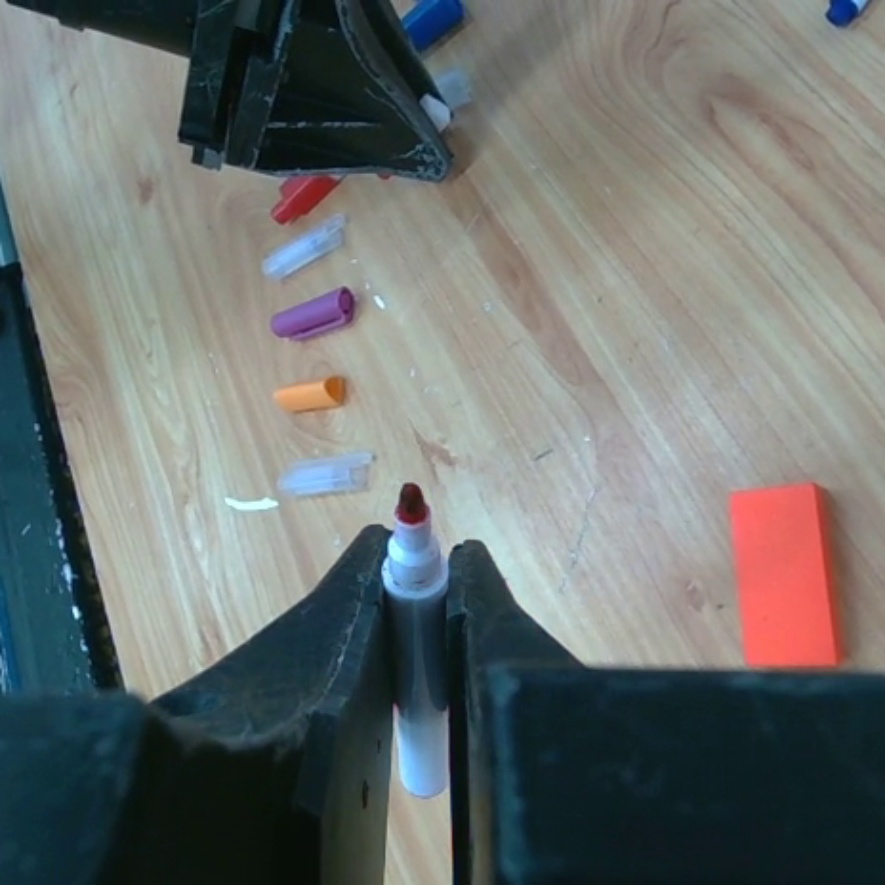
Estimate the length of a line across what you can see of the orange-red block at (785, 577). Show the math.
True span ~ 2.5 cm
Edge pixels: (737, 582), (830, 573)
Span in pixels = sqrt((830 - 737)**2 + (582 - 573)**2) = 93 px
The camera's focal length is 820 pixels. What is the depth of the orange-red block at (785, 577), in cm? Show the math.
Distance = focal length * true span / span in pixels = 820 * 2.5 / 93 = 22.0 cm
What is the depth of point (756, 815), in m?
0.03
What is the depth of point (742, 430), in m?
0.25
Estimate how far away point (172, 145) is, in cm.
45.1
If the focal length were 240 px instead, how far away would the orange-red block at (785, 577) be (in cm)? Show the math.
Distance = focal length * true span / span in pixels = 240 * 2.5 / 93 = 6.5 cm
